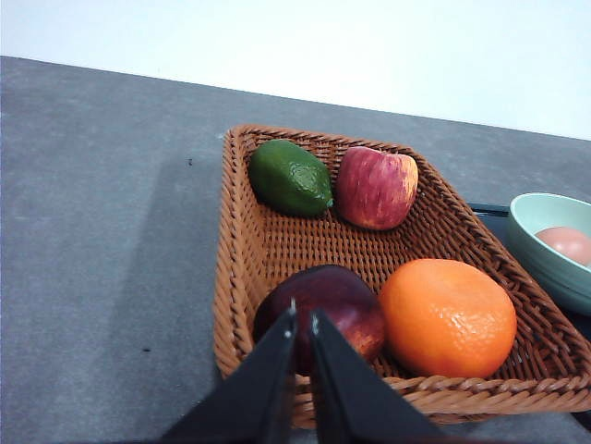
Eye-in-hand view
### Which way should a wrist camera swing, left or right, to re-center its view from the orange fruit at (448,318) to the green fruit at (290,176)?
left

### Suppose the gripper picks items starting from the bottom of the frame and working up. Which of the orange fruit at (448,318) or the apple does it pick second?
the apple

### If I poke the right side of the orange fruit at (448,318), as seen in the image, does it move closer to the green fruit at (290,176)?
yes

